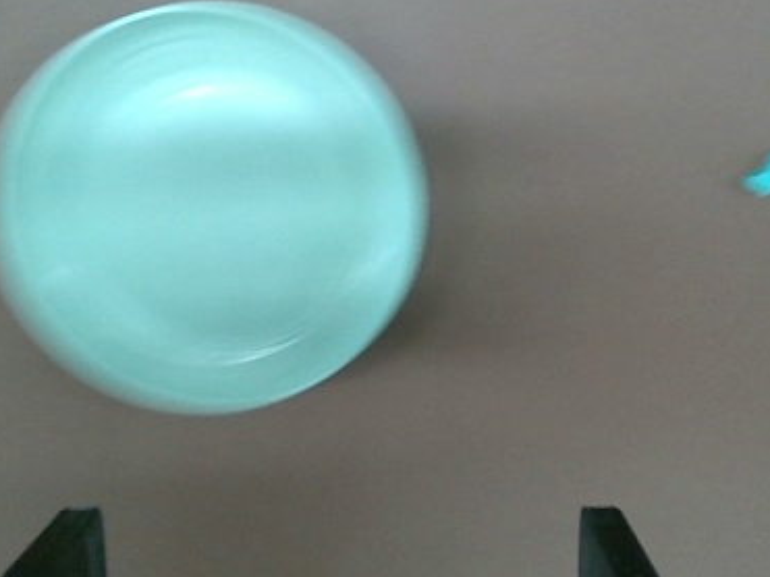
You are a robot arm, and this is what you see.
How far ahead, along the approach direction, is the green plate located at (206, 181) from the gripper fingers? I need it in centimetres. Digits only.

23.9

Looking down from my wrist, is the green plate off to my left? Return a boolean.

true

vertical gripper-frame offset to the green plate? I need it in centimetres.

up: 6.1

